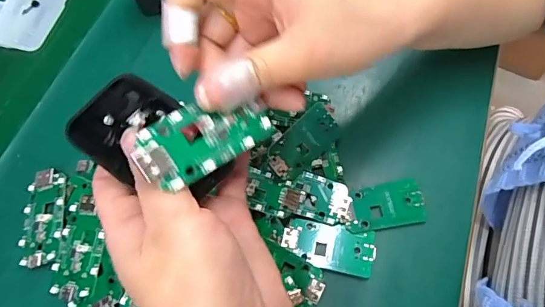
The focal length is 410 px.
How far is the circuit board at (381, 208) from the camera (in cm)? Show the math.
Endpoints: (347, 224), (426, 210)
Actual size ≈ 5.8 cm
Size in pixels = √((426 − 347)² + (224 − 210)²) = 80 px
Depth = focal length × actual size / size in pixels = 410 × 5.8 / 80 = 29.7 cm
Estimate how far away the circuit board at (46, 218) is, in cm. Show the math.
Endpoints: (51, 168), (34, 268)
Actual size ≈ 7.0 cm
Size in pixels = √((51 − 34)² + (268 − 168)²) = 101 px
Depth = focal length × actual size / size in pixels = 410 × 7.0 / 101 = 28.4 cm
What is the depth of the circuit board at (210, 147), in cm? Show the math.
Endpoints: (141, 174), (259, 104)
Actual size ≈ 6.2 cm
Size in pixels = √((259 − 141)² + (174 − 104)²) = 137 px
Depth = focal length × actual size / size in pixels = 410 × 6.2 / 137 = 18.6 cm
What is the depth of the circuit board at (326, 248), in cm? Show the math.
Endpoints: (281, 234), (375, 257)
Actual size ≈ 6.7 cm
Size in pixels = √((375 − 281)² + (257 − 234)²) = 97 px
Depth = focal length × actual size / size in pixels = 410 × 6.7 / 97 = 28.3 cm
